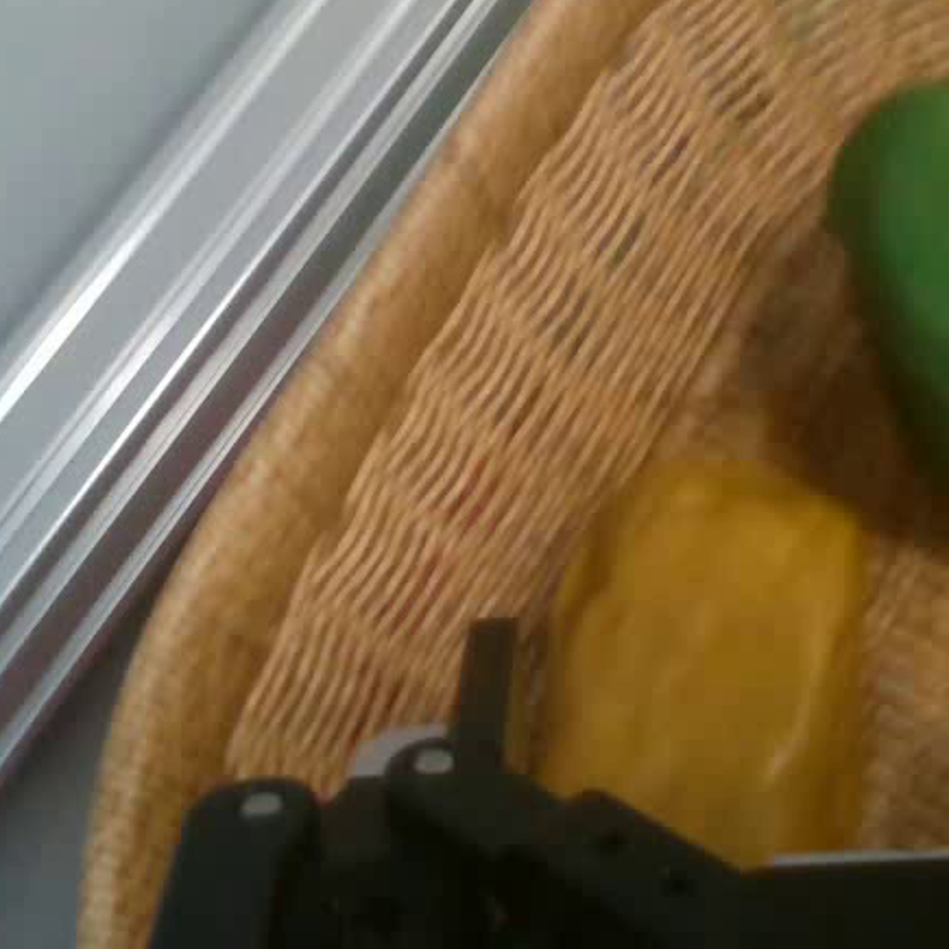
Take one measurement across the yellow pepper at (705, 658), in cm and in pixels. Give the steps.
True size ≈ 5.6 cm
Opposite edges: (546, 642), (861, 674)
Size in pixels = √((861 − 546)² + (674 − 642)²) = 317 px
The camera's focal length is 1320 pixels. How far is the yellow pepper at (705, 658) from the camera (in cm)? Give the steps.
Distance = focal length × true size / size in pixels = 1320 × 5.6 / 317 = 23.3 cm
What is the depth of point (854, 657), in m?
0.232
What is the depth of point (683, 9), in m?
0.282
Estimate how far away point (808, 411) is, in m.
0.284
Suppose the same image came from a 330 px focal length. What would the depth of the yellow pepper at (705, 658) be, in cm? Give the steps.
Distance = focal length × true size / size in pixels = 330 × 5.6 / 317 = 5.8 cm
